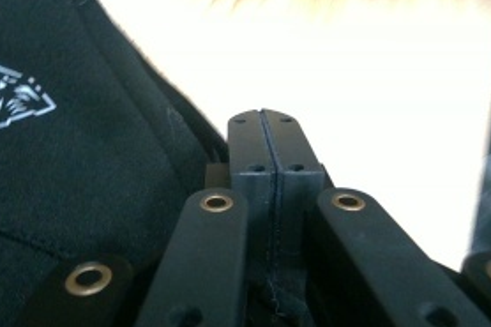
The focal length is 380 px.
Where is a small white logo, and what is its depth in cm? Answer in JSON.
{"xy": [13, 98], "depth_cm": 9.8}
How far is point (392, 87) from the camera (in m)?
0.154
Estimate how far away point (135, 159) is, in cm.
10.5
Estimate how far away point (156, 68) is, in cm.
11.9
